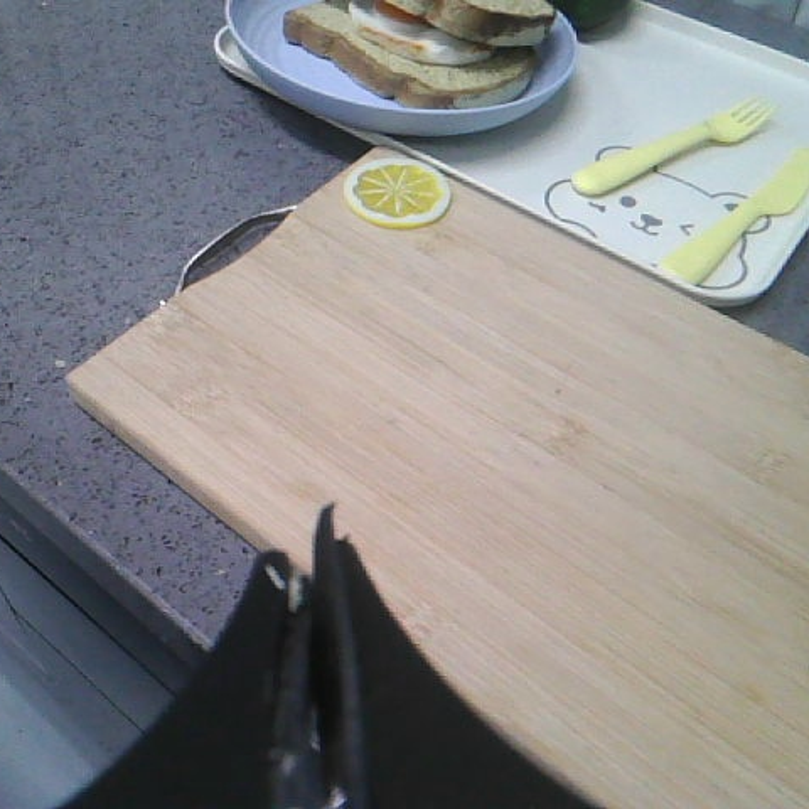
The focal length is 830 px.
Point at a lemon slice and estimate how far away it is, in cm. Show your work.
Location: (396, 192)
Endpoints: (344, 192), (450, 192)
Apparent span = 450 - 344 = 106 px
Physical span ~ 5.8 cm
Depth = focal length * physical span / apparent span = 830 * 5.8 / 106 = 45.4 cm
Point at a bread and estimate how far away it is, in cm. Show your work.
Location: (457, 91)
Endpoints: (283, 30), (522, 90)
Apparent span = sqrt((522 - 283)**2 + (90 - 30)**2) = 246 px
Physical span ~ 16.0 cm
Depth = focal length * physical span / apparent span = 830 * 16.0 / 246 = 54.0 cm
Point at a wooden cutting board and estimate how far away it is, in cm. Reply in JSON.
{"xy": [577, 471], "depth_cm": 34.6}
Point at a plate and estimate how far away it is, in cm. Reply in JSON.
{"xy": [341, 105], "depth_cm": 47.3}
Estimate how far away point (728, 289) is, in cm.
43.0
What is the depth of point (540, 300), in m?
0.408
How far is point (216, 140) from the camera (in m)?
0.511
